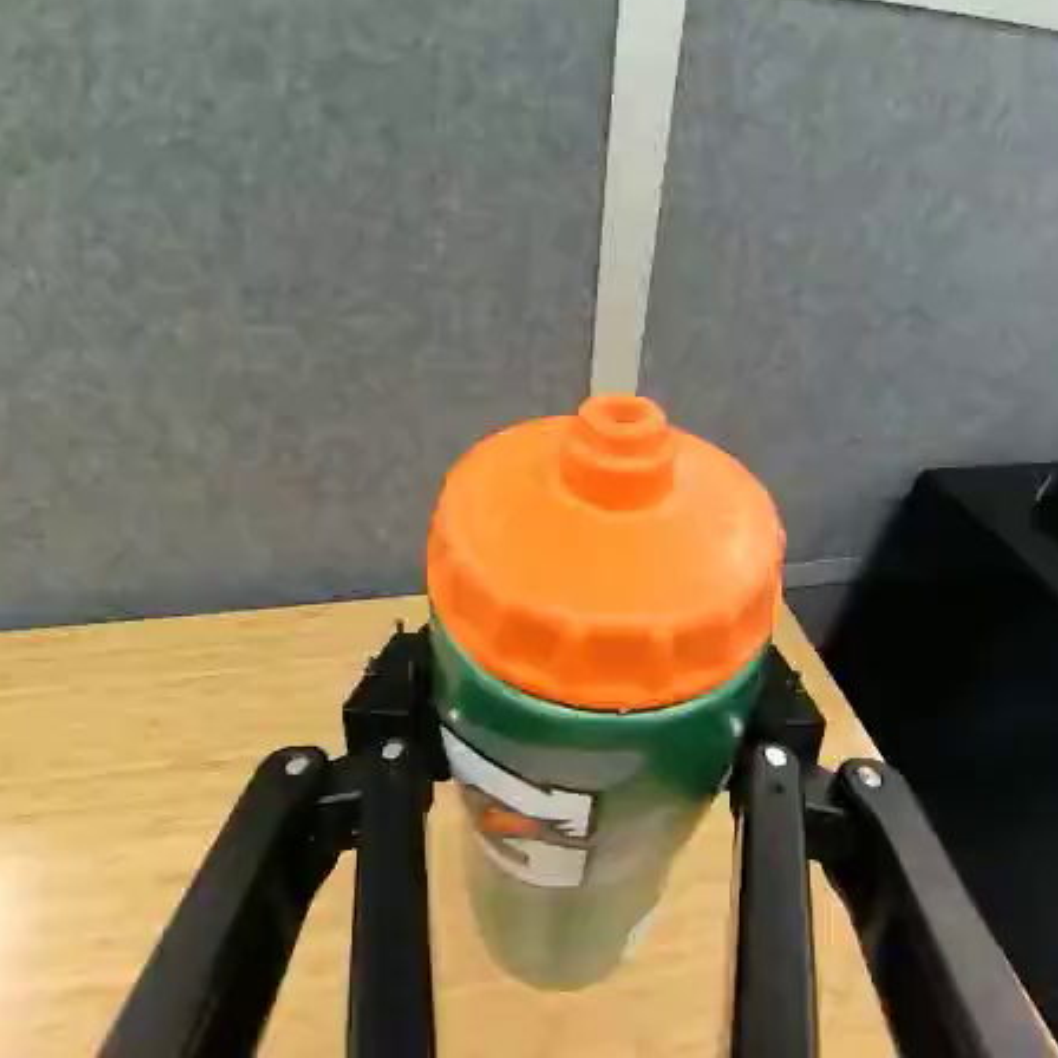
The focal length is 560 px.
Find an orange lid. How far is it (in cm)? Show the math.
Location: (603, 549)
Edge pixels: (428, 552), (782, 552)
Apparent size = 782 - 428 = 354 px
True size ≈ 6.2 cm
Depth = focal length * true size / apparent size = 560 * 6.2 / 354 = 9.8 cm
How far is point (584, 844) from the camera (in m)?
0.116
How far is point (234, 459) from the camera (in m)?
0.460
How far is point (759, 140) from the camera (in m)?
0.392
